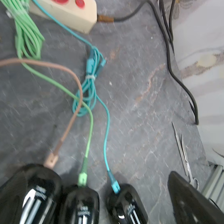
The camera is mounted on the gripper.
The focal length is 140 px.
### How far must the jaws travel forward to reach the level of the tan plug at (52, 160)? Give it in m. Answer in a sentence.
The approach depth from the fingertips to the tan plug at (52, 160) is about 0.048 m.

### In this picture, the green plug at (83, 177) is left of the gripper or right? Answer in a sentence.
In the photo, the green plug at (83, 177) is found to the left of the gripper.

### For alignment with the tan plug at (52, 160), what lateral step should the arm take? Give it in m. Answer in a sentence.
Centering the tool tip on the tan plug at (52, 160) calls for a sideways translation of 0.052 m to the left.

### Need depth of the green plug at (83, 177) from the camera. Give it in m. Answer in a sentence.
The distance from the camera to the green plug at (83, 177) is 0.173 m.

